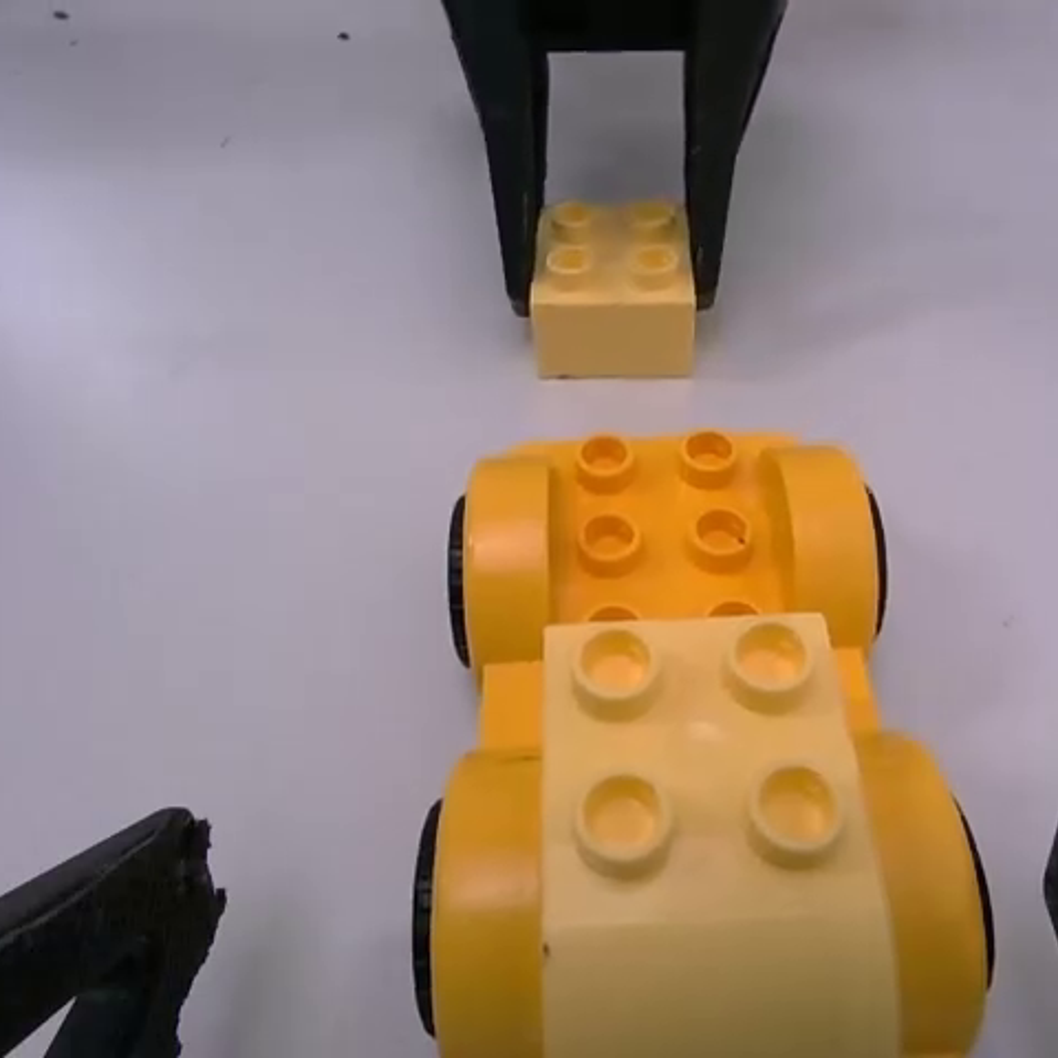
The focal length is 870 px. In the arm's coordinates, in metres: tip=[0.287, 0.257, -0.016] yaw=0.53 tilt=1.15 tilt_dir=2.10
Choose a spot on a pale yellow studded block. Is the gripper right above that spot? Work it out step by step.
Pale yellow studded block: at (688, 739)
Spot straight below the gripper: (630, 856)
Error right in the picture ~ 0.005 m
Error up in the picture ~ 0.007 m
Picture right, in the arm's axes = (cos(yaw), sin(yaw)) = (cos(0.53), sin(0.53)) = (0.863, 0.506)
Picture up, in the arm's axes = (-sin(yaw), cos(yaw)) = (-0.506, 0.863)
Move = error right * picture right + error up * picture up = 0.005 * (0.863, 0.506) + 0.007 * (-0.506, 0.863) = (0.001, 0.009) m
Target = tip + move = (0.287, 0.257) + (0.001, 0.009) = (0.288, 0.266) m
Length of the move = sqrt(0.001**2 + 0.009**2) = 0.009 m
Lined up (within 0.02 m)? 0.009 < 0.02, so yes
